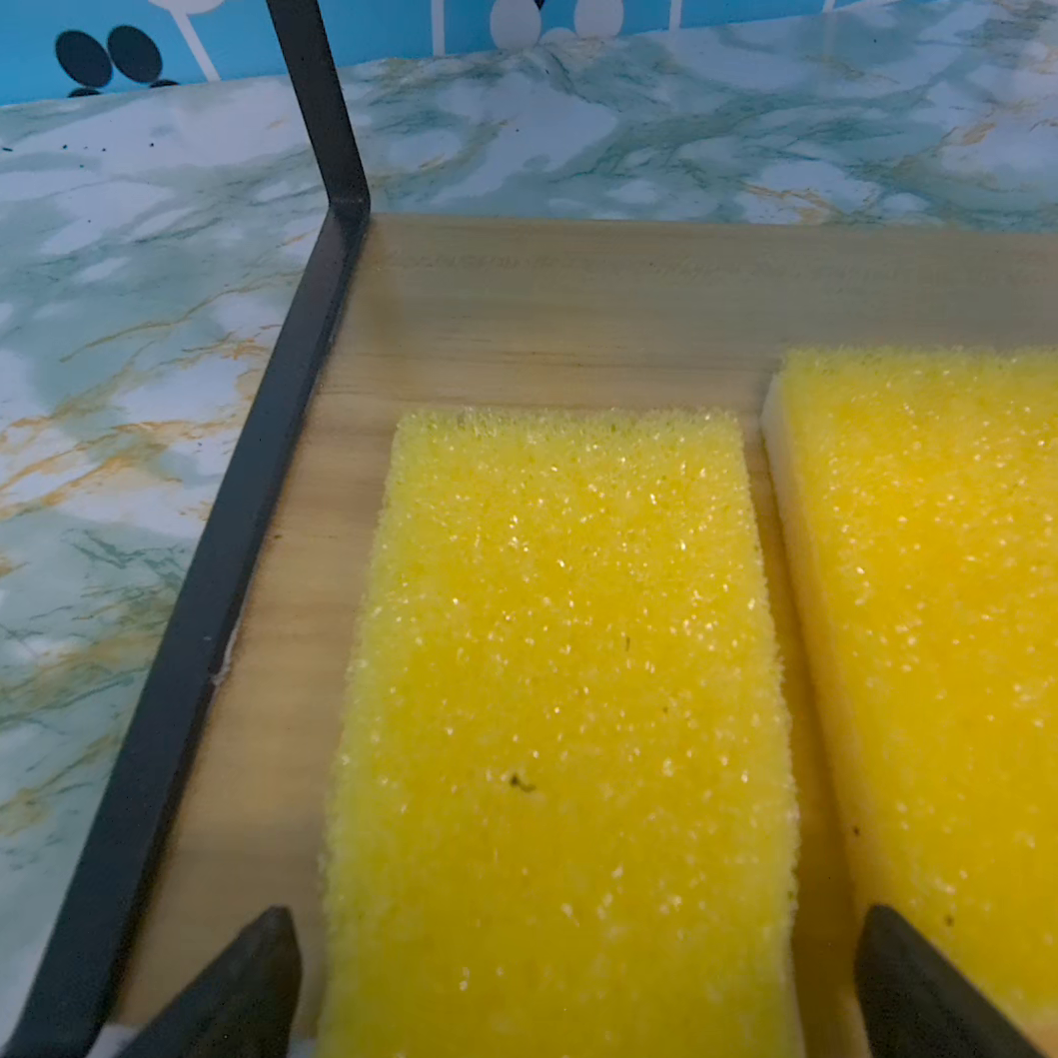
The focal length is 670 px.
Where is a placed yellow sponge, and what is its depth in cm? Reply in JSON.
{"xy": [561, 1013], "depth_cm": 8.3}
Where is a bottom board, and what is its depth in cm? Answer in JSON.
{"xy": [522, 314], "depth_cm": 18.5}
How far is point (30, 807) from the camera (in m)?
0.128
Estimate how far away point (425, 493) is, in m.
0.124
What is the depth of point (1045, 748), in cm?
10.0
